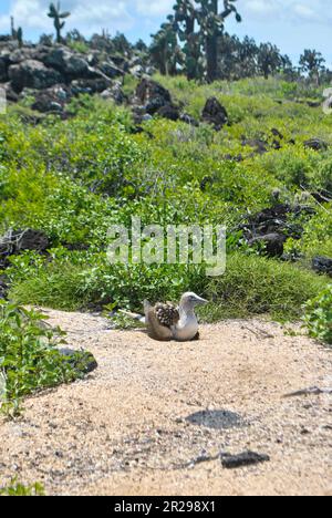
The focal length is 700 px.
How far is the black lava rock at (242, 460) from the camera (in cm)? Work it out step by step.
Opposite edges: (221, 462), (269, 456)
Physical size ≈ 18.9 cm
Size in pixels = √((269 - 221)² + (462 - 456)²) = 48 px
Depth = focal length · physical size / size in pixels = 700 · 18.9 / 48 = 275.6 cm
